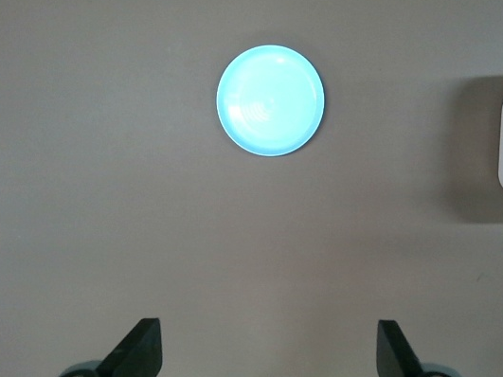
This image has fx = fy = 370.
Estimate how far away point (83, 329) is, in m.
0.736
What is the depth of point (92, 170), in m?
0.681
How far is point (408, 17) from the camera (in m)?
0.615
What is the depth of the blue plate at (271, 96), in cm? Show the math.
True size ≈ 18.5 cm
Edge pixels: (270, 45), (270, 155)
Size in pixels = 155 - 45 = 110 px
Depth = focal length × true size / size in pixels = 370 × 18.5 / 110 = 62.2 cm
